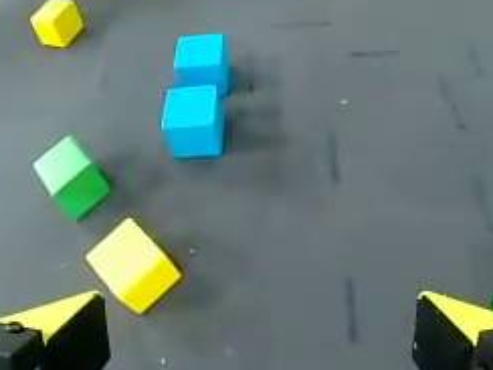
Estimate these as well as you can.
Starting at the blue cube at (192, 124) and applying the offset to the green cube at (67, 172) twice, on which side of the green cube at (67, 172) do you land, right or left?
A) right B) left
B

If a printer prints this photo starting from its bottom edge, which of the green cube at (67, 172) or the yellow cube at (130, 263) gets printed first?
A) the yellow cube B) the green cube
A

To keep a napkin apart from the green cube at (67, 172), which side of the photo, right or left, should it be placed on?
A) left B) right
B

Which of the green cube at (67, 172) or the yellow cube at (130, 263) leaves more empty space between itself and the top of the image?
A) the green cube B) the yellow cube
B

